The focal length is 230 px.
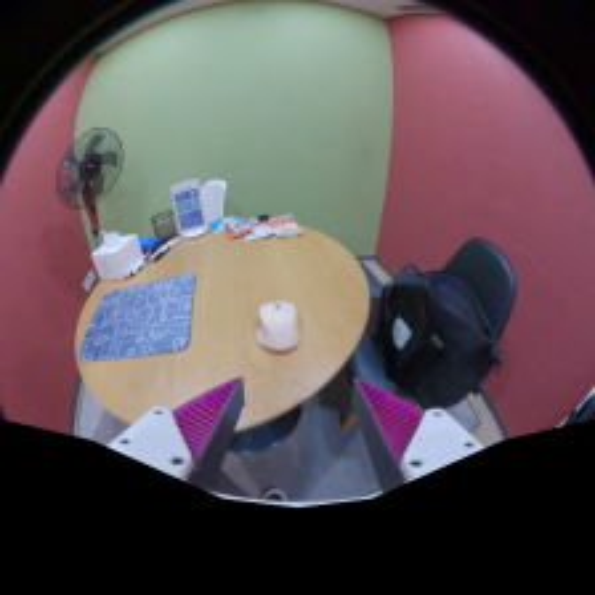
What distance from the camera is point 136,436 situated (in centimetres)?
6.5

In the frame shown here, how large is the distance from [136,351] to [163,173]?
131.6 centimetres

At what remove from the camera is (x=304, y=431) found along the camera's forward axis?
925 millimetres

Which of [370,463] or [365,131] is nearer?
[370,463]

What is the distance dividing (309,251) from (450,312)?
40.6 centimetres

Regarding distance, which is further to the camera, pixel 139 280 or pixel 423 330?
pixel 139 280

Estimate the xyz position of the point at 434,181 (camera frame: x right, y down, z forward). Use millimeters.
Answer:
(854, -719, 1137)

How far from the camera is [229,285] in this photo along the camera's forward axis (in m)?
0.528

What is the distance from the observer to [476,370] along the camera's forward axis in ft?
1.293

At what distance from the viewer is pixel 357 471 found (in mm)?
759

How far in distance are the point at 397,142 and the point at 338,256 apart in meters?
1.386

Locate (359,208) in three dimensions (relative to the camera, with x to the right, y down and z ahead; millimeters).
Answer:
(486, -692, 1691)

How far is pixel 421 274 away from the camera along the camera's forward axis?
0.692 metres

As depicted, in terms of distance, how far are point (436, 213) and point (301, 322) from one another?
4.239 feet

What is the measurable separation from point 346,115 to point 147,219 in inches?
60.73

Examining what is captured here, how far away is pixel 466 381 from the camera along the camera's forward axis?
41.7 cm

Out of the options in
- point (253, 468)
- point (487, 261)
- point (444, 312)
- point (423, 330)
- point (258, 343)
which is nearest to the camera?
point (258, 343)

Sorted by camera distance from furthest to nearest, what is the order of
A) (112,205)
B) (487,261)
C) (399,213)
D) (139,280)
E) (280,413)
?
(399,213) → (112,205) → (487,261) → (139,280) → (280,413)

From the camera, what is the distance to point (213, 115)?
1.008 meters

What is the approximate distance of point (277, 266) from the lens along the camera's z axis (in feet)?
1.926

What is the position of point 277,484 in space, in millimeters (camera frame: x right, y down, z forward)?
(-85, 787, 726)

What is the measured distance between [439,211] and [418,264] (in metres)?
0.439
